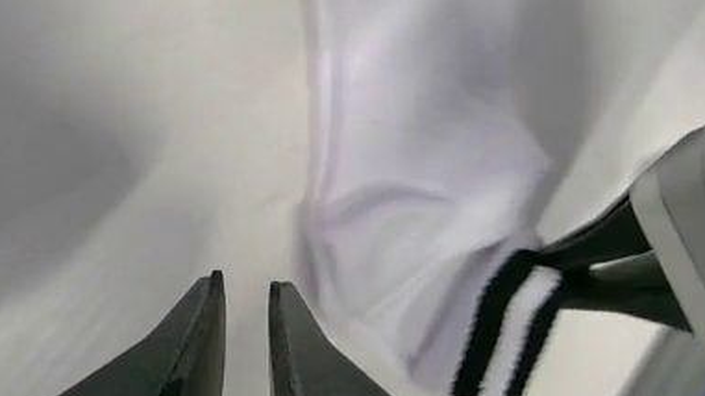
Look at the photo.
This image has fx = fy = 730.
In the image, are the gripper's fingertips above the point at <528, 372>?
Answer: Yes.
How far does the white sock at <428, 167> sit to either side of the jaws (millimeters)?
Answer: Maybe 57 millimeters right.
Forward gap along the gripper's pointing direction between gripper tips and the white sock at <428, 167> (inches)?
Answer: That'd be 3.4 inches.
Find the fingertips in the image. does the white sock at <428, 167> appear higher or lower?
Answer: In the image, the white sock at <428, 167> appears higher than the fingertips.
